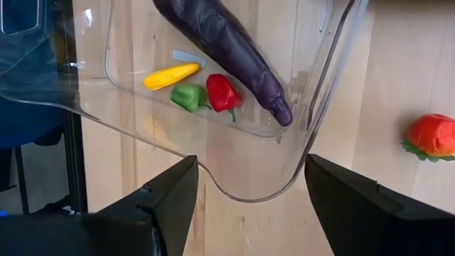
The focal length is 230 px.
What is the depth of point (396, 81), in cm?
18.7
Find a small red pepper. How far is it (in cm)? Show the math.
Position in the image: (225, 97)
Endpoints: (207, 78), (233, 110)
Size in pixels = sqrt((233 - 207)**2 + (110 - 78)**2) = 41 px
Actual size ~ 3.9 cm
Depth = focal length * actual size / size in pixels = 230 * 3.9 / 41 = 21.9 cm
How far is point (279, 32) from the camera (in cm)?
21.2
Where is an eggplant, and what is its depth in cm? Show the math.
Position in the image: (201, 18)
Endpoints: (219, 64), (247, 34)
Size in pixels = sqrt((247 - 219)**2 + (64 - 34)**2) = 41 px
Actual size ~ 3.5 cm
Depth = focal length * actual size / size in pixels = 230 * 3.5 / 41 = 19.6 cm
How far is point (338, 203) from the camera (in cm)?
7.9
